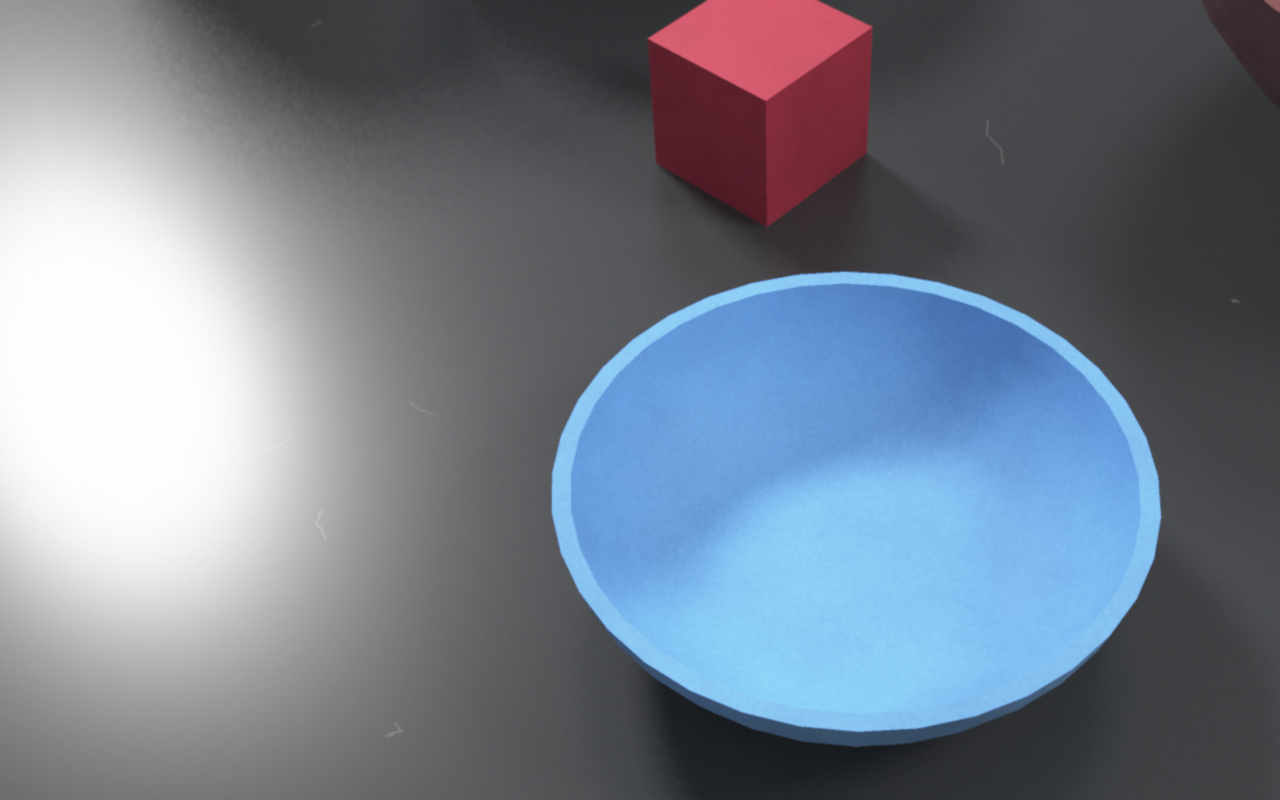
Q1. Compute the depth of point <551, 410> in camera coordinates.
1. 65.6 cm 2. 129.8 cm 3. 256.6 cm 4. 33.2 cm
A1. 4

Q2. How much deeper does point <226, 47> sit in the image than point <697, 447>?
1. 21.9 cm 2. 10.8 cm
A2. 2

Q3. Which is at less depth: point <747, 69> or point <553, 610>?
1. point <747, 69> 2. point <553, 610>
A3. 2

